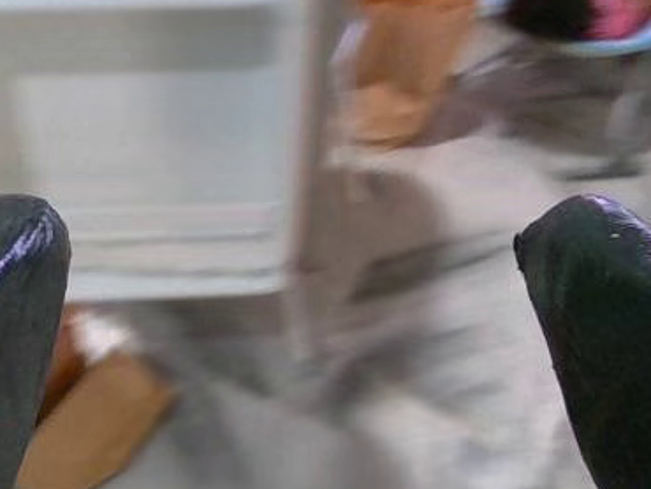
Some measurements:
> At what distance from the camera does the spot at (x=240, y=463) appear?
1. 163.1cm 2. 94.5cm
2.
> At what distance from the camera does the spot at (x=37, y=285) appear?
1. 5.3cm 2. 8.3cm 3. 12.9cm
2.
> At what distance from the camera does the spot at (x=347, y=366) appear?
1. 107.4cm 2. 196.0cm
1.
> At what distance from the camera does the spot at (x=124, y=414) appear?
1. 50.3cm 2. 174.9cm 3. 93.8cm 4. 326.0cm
3.
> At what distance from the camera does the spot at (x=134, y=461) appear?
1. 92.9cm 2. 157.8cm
1.
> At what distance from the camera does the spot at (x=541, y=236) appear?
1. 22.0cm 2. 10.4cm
2.
